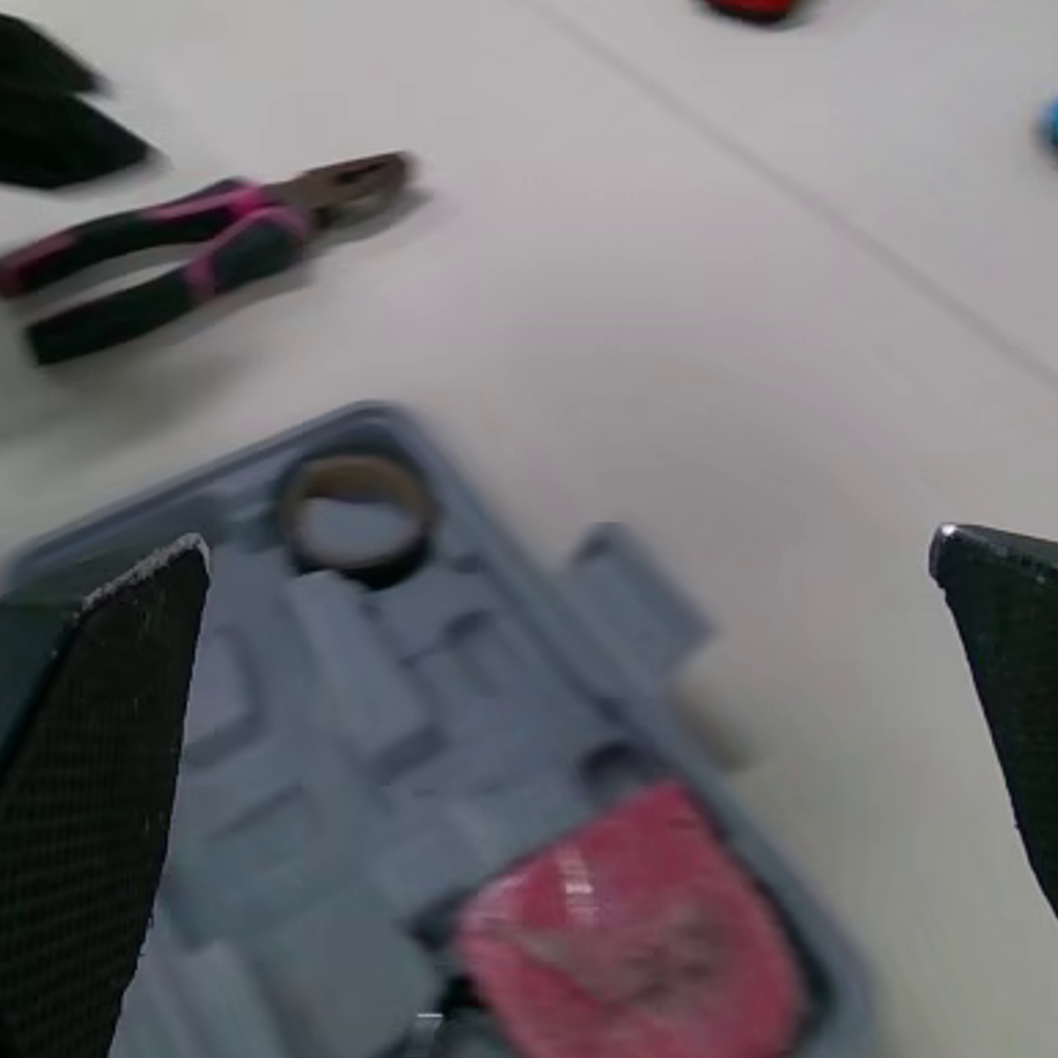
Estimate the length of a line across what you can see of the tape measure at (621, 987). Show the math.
Real span ≈ 5.7 cm
Edge pixels: (522, 1056), (762, 891)
Apparent span = √((762 - 522)² + (1056 - 891)²) = 291 px
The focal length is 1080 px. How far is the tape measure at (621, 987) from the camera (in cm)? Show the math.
Depth = focal length × real span / apparent span = 1080 × 5.7 / 291 = 21.2 cm
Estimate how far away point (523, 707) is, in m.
0.257
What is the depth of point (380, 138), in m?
0.433
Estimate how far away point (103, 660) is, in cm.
7.7
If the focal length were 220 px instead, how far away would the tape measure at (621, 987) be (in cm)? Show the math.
Depth = focal length × real span / apparent span = 220 × 5.7 / 291 = 4.3 cm
